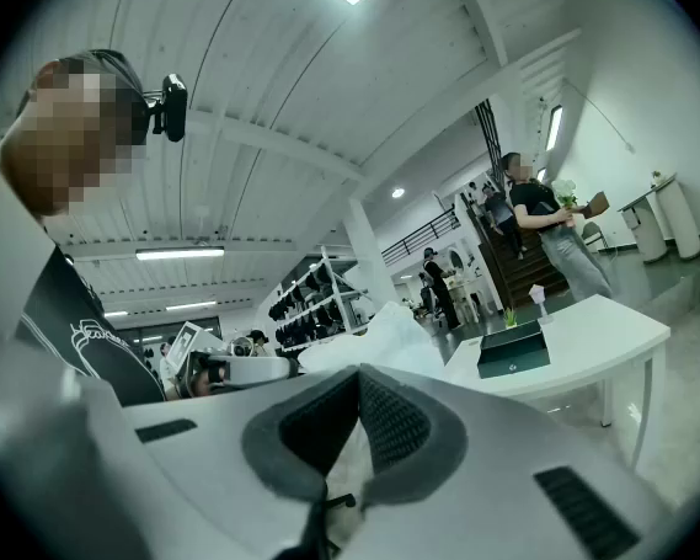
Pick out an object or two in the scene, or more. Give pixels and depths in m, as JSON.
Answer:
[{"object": "box", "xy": [512, 348], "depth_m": 0.509}]

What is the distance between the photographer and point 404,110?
1.459 metres

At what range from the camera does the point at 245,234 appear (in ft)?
8.795

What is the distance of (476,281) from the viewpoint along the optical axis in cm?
308.7

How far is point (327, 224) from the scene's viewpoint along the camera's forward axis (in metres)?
2.685

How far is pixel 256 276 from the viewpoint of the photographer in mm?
4324

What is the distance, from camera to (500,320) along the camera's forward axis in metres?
2.382

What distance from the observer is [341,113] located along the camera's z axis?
4.568 ft

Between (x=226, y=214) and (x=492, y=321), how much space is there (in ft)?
14.006

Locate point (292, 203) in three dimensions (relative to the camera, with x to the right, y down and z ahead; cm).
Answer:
(-81.8, -106.4, 244.0)

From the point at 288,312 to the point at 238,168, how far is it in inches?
80.93

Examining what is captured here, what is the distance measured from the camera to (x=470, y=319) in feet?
10.412

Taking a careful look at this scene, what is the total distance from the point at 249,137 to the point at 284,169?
66.1cm

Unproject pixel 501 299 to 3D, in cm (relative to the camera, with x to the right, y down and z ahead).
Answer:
(255.3, 35.1, 258.5)

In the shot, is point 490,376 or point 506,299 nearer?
point 490,376

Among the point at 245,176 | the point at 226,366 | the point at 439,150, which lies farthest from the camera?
the point at 439,150

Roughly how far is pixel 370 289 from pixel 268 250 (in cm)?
195.8

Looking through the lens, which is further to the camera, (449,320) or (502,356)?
(449,320)
